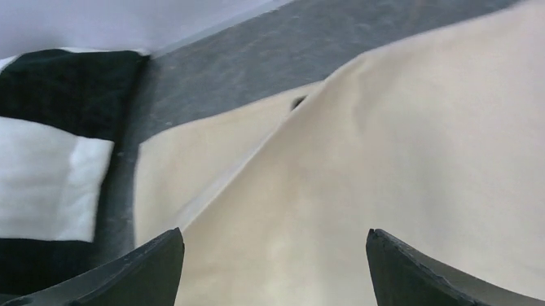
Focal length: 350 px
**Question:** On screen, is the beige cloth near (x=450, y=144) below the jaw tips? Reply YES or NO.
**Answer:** NO

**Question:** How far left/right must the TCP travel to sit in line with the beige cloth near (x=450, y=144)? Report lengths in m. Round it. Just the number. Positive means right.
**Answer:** 0.17

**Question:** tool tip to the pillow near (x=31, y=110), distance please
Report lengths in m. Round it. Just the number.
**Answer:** 0.43

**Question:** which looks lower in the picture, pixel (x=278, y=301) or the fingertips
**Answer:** pixel (x=278, y=301)

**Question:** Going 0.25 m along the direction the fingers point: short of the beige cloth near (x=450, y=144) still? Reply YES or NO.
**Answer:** NO

